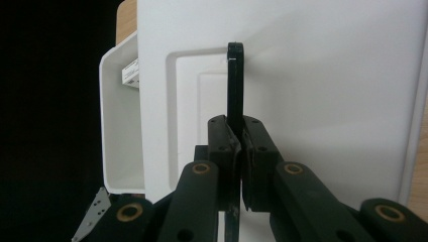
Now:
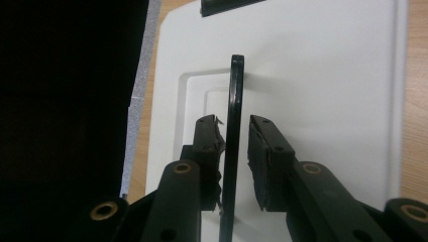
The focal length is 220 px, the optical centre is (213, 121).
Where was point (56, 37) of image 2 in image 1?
[55, 93]
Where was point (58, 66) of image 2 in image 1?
[59, 115]
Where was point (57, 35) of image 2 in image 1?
[55, 92]
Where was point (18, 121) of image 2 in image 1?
[32, 164]
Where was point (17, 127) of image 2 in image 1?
[31, 170]
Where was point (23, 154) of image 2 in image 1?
[38, 192]
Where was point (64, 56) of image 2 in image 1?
[63, 107]
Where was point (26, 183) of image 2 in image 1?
[42, 217]
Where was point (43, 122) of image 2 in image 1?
[52, 163]
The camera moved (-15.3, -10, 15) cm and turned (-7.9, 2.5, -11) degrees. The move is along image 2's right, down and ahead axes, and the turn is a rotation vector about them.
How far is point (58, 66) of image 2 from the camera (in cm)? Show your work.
Match in image 1: (59, 115)
Lens distortion: small
Without the rotation = (59, 115) rotated by (7.9, -2.5, 11) degrees = (48, 52)
Disparity in y = 52 - 66 = -14 px
Pixels from centre = 52 - 121 = -69 px
Depth = (focal length × move down - pixels from centre × move ahead) / disparity = (220 × (-10) - (-69) × 15) / (-14) = (-2200 - (-1035)) / (-14) = -1165 / (-14) = 83.2 cm
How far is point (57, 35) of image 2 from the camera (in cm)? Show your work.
Match in image 1: (55, 92)
Lens distortion: small
Without the rotation = (55, 92) rotated by (7.9, -2.5, 11) degrees = (46, 26)
Disparity in x = 46 - 57 = -11 px
Pixels from centre = 46 - 213 = -167 px
Depth = (focal length × move right - pixels from centre × move ahead) / disparity = (220 × (-15.3) - (-167) × 15) / (-11) = (-3366 - (-2505)) / (-11) = -861 / (-11) = 78.3 cm
